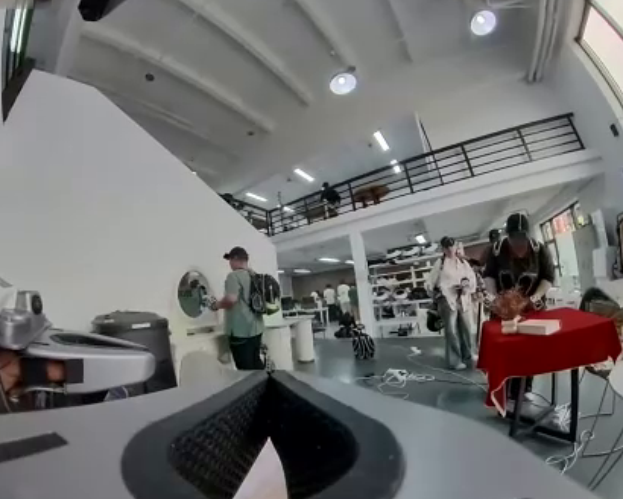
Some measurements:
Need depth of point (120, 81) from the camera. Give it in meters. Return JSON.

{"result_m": 3.453}

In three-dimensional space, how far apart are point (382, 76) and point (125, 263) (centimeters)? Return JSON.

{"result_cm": 633.9}

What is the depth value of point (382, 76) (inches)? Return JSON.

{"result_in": 188.4}

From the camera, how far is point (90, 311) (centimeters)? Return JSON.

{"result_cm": 137.5}

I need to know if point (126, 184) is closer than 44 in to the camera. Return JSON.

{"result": false}

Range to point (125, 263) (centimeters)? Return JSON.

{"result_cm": 177.8}

